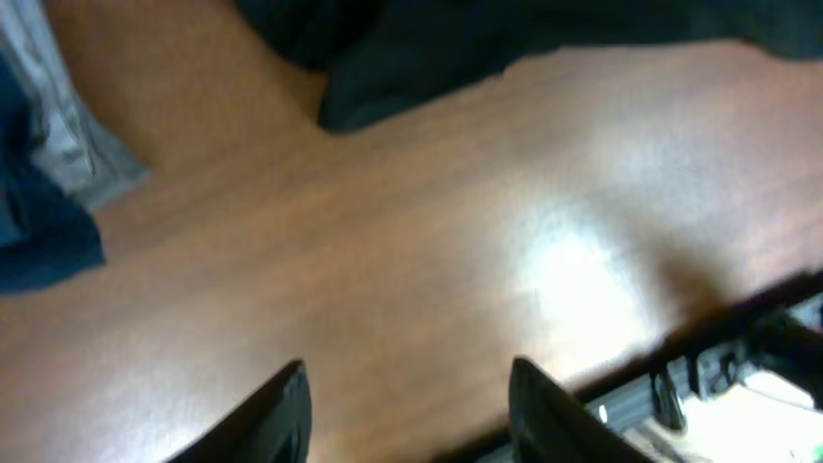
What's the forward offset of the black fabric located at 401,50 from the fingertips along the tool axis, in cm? For the fingertips to be even with the black fabric located at 401,50, the arm must advance 24.2 centimeters.
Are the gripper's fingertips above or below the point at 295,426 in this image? The gripper's fingertips appear above the point at 295,426 in the image.
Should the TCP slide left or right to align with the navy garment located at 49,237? Compared with the jaws, the navy garment located at 49,237 is off to the left.
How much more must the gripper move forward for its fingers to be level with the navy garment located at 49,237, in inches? Depth-wise, along the approach, the navy garment located at 49,237 lies in front of the fingers by 5.1 inches.
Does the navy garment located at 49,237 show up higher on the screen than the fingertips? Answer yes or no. Yes.
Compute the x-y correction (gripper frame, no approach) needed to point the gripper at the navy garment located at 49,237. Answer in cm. The in-plane displacement from the gripper axis to the navy garment located at 49,237 amounts to 19.7 centimeters left and 2.9 centimeters down.
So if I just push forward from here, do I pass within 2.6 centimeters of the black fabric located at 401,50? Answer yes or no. no
